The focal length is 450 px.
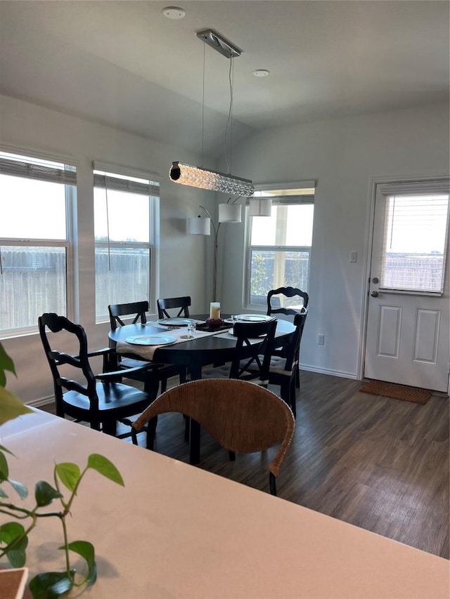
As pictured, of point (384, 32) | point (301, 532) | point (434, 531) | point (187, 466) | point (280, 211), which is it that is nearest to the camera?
point (301, 532)

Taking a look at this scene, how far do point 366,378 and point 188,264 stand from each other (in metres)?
2.34

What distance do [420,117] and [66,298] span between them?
366 centimetres

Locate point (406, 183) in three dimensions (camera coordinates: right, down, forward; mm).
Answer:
(1754, -1119, 4359)

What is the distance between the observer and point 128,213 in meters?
4.52

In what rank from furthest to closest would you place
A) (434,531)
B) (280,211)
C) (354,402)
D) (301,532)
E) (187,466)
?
(280,211) → (354,402) → (434,531) → (187,466) → (301,532)

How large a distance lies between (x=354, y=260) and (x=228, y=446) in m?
3.59

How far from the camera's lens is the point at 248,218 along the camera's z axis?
17.9ft

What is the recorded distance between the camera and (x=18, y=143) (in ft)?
11.3

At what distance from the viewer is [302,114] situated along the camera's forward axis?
4.59 meters

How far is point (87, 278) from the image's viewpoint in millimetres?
4090

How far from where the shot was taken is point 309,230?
500 cm

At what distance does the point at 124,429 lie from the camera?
3.34 m

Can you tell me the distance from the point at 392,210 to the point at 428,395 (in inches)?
71.9

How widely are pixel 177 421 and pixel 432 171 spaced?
3.22 m

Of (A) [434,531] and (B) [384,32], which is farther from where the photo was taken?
(B) [384,32]

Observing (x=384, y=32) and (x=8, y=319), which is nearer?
(x=384, y=32)

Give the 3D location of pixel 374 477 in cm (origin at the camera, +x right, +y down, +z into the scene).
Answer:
(91, 108, 274)

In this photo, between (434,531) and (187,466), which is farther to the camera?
(434,531)

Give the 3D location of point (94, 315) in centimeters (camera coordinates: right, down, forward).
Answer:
(-121, 15, 419)

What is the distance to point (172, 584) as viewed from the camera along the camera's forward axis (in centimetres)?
69

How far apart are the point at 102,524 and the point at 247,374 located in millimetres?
2517

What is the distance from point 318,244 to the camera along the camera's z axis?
488 centimetres
